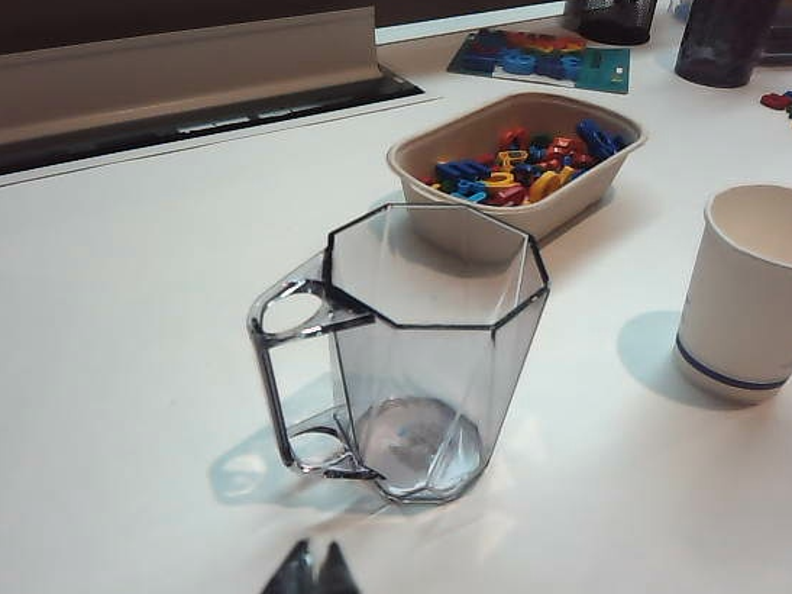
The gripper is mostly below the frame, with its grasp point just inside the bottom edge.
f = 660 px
the paper cup at (759,297) left or right of hand ... right
